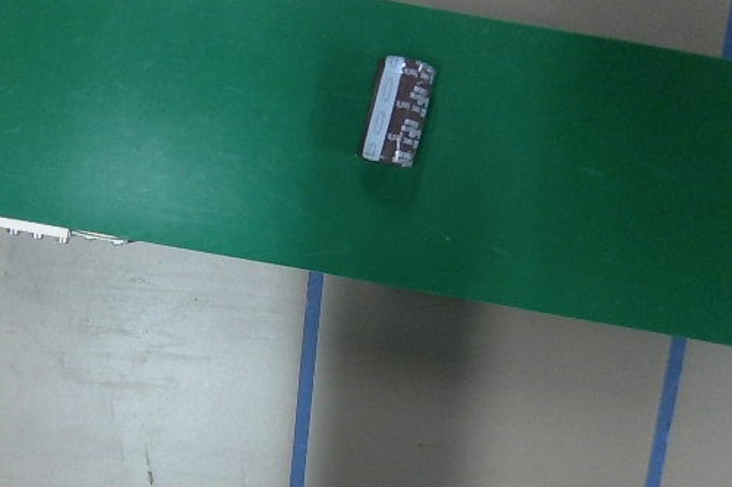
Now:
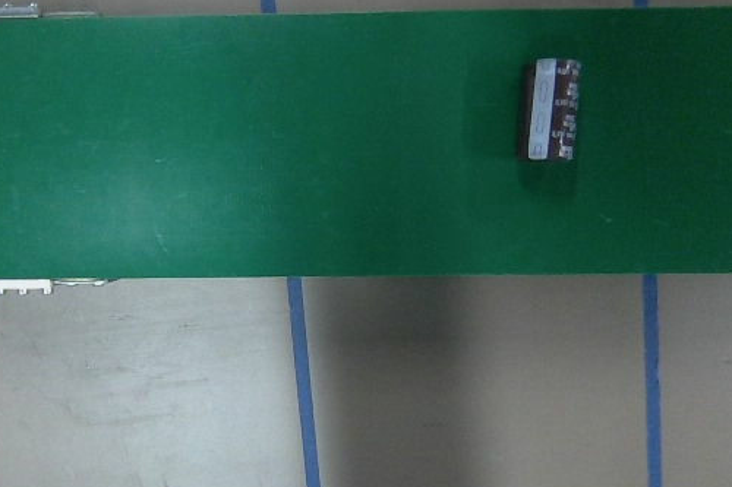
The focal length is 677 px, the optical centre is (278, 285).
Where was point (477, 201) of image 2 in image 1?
[527, 230]
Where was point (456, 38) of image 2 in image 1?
[539, 55]
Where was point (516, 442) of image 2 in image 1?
[510, 479]
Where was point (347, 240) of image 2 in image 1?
[384, 246]
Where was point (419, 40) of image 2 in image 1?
[500, 50]
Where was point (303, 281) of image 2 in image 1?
[326, 277]
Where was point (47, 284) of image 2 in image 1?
[64, 233]
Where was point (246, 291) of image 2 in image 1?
[265, 276]
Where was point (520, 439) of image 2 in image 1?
[515, 477]
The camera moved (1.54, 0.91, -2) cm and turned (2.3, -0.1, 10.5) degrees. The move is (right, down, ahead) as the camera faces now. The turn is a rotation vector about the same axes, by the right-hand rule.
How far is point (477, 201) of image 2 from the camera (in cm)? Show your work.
Match in image 1: (527, 230)
Lens distortion: small
With the camera's turn undone = (527, 230) rotated by (-2.3, 0.1, -10.5) degrees = (516, 213)
Shift in x = 516 − 477 = 39 px
Pixels from centre = 516 − 278 = 238 px
Depth = (focal length × move right − pixels from centre × move ahead) / shift = (677 × 1.54 − 238 × (-2)) / 39 = (1042.58 − (-476)) / 39 = 1518.58 / 39 = 38.9 cm
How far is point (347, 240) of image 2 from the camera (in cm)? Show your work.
Match in image 1: (384, 246)
Lens distortion: small
With the camera's turn undone = (384, 246) rotated by (-2.3, 0.1, -10.5) degrees = (379, 254)
Shift in x = 379 − 347 = 32 px
Pixels from centre = 379 − 278 = 101 px
Depth = (focal length × move right − pixels from centre × move ahead) / shift = (677 × 1.54 − 101 × (-2)) / 32 = (1042.58 − (-202)) / 32 = 1244.58 / 32 = 38.9 cm
